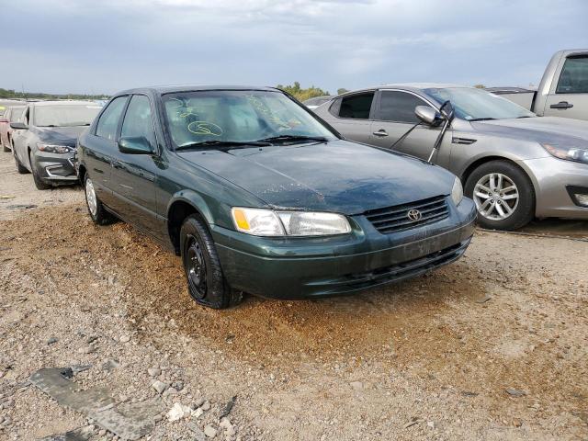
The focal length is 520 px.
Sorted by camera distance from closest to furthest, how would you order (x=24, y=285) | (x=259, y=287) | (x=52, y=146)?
(x=259, y=287) < (x=24, y=285) < (x=52, y=146)

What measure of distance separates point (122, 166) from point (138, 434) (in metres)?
2.66

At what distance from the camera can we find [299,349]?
2996mm

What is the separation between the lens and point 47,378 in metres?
2.74

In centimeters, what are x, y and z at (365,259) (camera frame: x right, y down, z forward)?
(39, 22, 287)

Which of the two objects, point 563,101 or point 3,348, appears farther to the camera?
point 563,101

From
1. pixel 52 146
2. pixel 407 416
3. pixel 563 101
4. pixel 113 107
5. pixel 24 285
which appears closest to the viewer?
pixel 407 416

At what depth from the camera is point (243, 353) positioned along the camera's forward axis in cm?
297

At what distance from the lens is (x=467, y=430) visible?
226 centimetres

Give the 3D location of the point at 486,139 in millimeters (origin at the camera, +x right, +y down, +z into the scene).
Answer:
(1984, -838, 5332)

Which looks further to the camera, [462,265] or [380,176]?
[462,265]

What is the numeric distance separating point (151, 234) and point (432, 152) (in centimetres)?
322

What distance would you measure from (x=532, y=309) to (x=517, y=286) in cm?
43

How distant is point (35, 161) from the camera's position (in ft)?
27.2

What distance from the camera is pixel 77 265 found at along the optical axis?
452 cm

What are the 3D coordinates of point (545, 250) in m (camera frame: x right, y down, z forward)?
(2.27, 0.27, 4.68)

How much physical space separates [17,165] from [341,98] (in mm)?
7366

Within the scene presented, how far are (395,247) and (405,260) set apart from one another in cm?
14

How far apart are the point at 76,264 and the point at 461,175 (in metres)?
3.94

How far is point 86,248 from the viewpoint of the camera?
4.98 meters

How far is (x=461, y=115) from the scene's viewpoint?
5785 mm

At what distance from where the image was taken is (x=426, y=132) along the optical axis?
5.89 meters

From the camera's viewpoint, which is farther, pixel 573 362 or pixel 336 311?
pixel 336 311
